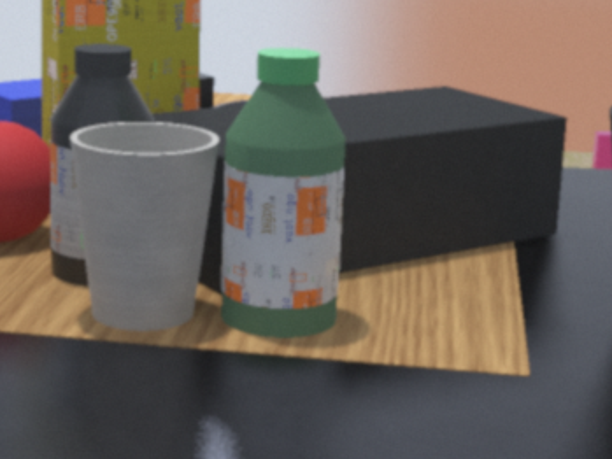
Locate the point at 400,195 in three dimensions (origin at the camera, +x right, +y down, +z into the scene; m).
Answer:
(0.053, -0.019, 0.768)

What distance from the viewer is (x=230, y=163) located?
651mm

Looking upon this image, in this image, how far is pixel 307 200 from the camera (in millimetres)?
642

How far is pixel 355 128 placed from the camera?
77.2 cm

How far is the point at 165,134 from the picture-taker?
27.16 inches

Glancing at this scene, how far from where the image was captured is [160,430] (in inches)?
21.86

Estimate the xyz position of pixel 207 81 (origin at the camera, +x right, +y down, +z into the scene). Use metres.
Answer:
(-0.076, -0.115, 1.050)

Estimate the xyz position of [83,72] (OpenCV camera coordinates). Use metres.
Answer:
(-0.115, -0.081, 0.702)

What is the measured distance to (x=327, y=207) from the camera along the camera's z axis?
0.650 metres

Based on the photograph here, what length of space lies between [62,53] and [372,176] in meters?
0.208

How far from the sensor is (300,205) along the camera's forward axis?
0.642 meters

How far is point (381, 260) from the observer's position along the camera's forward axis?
0.772 m

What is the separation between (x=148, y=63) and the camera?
0.841m
